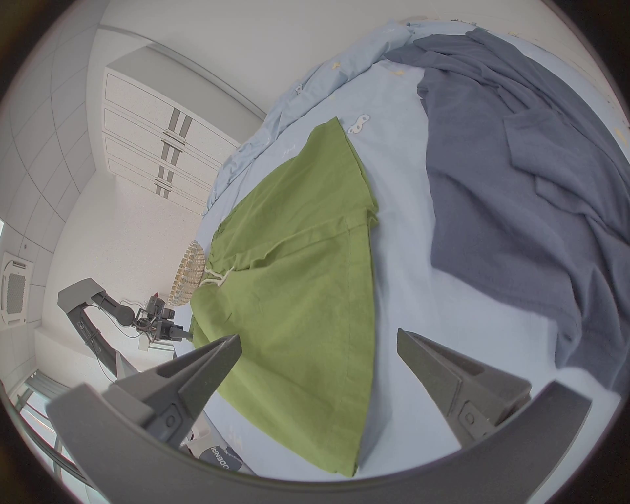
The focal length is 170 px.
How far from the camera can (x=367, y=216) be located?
151mm

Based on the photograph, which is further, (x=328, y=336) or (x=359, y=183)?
(x=359, y=183)

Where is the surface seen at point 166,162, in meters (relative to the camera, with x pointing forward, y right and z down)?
(1.263, -1.505, -0.918)

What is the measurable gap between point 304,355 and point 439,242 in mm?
150

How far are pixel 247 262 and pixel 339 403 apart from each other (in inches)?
8.94

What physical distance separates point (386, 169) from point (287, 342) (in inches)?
8.67

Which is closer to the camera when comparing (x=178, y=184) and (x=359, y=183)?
(x=359, y=183)

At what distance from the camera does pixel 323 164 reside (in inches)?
10.37

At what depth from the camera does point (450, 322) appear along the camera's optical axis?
9.1 centimetres

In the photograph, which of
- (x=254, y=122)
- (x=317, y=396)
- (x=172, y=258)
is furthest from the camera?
(x=172, y=258)

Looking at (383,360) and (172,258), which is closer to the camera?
(383,360)

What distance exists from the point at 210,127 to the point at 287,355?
157.1cm

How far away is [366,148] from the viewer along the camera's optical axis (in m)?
0.213

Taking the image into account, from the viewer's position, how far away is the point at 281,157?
0.428 metres

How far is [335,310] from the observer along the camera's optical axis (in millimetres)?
139

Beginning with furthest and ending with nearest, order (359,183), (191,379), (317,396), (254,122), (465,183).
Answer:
(254,122) → (359,183) → (317,396) → (465,183) → (191,379)

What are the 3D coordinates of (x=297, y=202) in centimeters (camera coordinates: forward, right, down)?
(26.7, -2.6, -8.0)

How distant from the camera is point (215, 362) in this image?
62 mm

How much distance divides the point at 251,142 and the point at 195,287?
0.659m

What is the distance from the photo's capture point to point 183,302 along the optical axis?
1.612ft

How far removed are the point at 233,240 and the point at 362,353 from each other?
294 mm

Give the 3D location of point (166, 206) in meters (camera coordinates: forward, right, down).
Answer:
(1.871, -2.063, -0.639)

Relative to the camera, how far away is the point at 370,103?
248 mm
